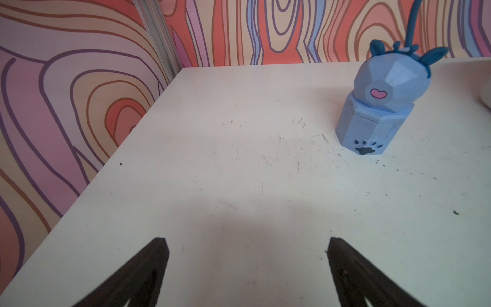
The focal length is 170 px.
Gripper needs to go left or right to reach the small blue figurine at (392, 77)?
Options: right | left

right

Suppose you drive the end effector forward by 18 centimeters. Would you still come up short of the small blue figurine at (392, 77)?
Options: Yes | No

No

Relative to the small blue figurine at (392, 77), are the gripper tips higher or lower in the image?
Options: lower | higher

lower

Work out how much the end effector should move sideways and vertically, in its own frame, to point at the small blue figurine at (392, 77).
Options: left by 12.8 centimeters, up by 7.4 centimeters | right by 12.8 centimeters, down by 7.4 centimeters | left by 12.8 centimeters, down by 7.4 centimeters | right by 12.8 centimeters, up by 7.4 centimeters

right by 12.8 centimeters, up by 7.4 centimeters

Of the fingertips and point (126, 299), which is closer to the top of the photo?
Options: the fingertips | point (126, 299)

the fingertips

